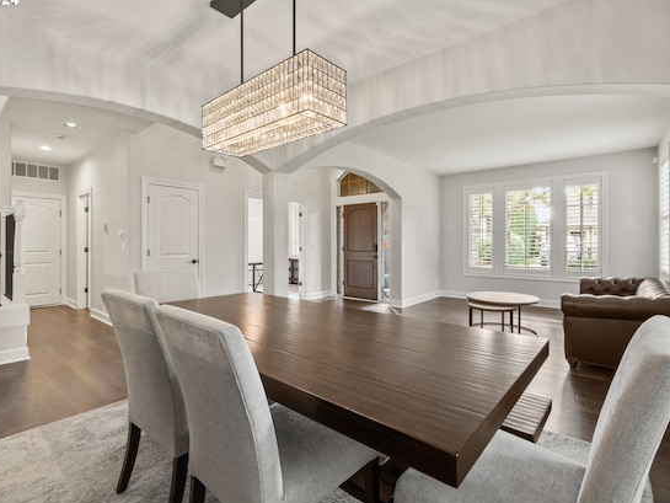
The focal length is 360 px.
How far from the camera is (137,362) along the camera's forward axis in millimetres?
1586

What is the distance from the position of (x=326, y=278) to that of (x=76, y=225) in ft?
15.0

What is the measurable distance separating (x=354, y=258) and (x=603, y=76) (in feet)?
18.6

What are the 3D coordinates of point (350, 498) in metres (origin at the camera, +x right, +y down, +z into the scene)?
(0.08, 1.16, 1.68)

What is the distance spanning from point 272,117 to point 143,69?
5.53ft

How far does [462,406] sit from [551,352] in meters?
3.37

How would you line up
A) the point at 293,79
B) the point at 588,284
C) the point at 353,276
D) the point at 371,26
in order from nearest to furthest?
1. the point at 293,79
2. the point at 371,26
3. the point at 588,284
4. the point at 353,276

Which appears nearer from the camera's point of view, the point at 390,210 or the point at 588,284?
the point at 588,284

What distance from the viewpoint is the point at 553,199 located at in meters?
5.96

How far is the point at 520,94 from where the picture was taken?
2.34m

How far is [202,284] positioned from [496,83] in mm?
4655

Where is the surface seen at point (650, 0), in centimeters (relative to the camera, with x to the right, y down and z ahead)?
(171, -136, 183)

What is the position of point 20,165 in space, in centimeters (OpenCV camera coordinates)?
(-544, -150, 657)

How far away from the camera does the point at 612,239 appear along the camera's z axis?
540cm

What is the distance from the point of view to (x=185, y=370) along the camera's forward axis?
117 centimetres

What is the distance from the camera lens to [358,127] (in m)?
3.25

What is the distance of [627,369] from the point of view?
92cm

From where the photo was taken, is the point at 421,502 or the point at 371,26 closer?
the point at 421,502

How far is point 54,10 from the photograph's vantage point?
2.31 metres

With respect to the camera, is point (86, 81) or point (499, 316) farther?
point (499, 316)

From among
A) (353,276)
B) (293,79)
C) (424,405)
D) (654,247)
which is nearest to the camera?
(424,405)

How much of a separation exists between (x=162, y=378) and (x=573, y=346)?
11.1ft

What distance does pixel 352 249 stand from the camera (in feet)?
24.5
